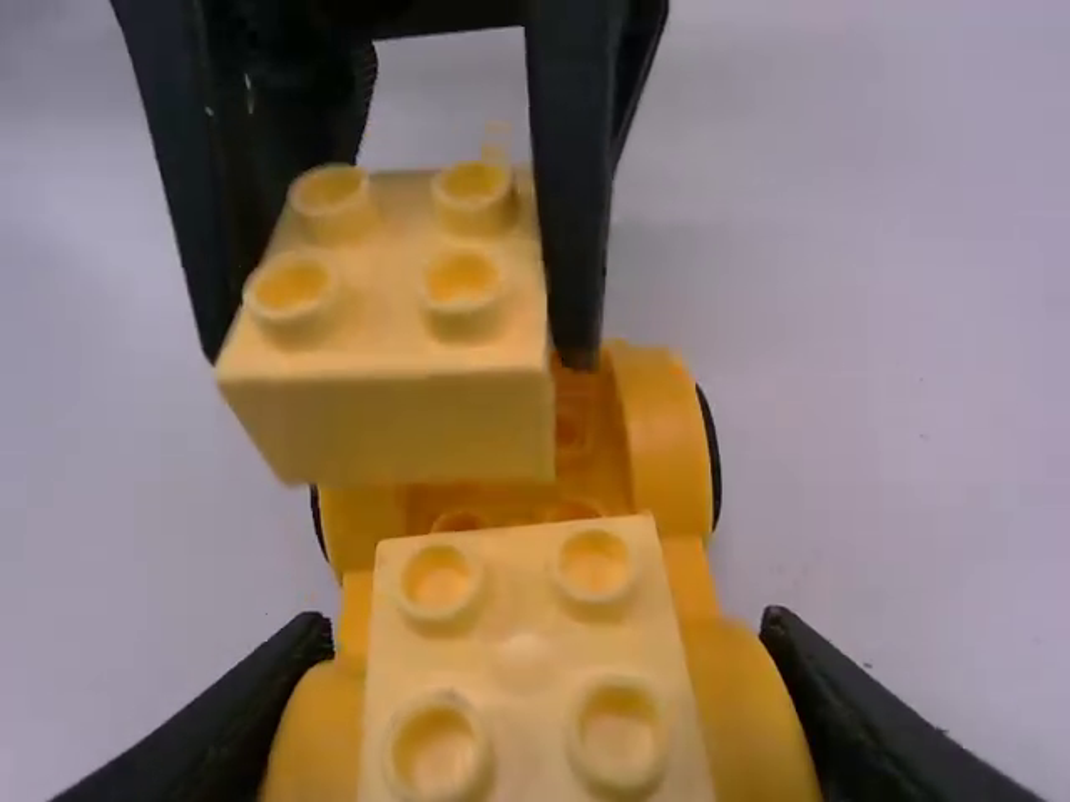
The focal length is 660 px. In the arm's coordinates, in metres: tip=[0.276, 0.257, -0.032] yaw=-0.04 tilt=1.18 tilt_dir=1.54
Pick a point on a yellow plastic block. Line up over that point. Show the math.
Yellow plastic block: pixel (529, 669)
Spot straight below the gripper: (541, 648)
Error right in the picture ≈ 0.000 m
Error up in the picture ≈ -0.014 m
Picture right, in the arm's axes = (cos(yaw), sin(yaw)) = (cos(-0.04), sin(-0.04)) = (0.999, -0.040)
Picture up, in the arm's axes = (-sin(yaw), cos(yaw)) = (0.040, 0.999)
Move = error right * picture right + error up * picture up = 0.000 * (0.999, -0.040) + (-0.014) * (0.040, 0.999) = (-0.001, -0.014) m
Target = tip + move = (0.276, 0.257) + (-0.001, -0.014) = (0.275, 0.243) m
Distance to move = sqrt((-0.001)^2 + (-0.014)^2) = 0.014 m
Already lined up (within 0.02 m)? 0.014 < 0.02, so yes
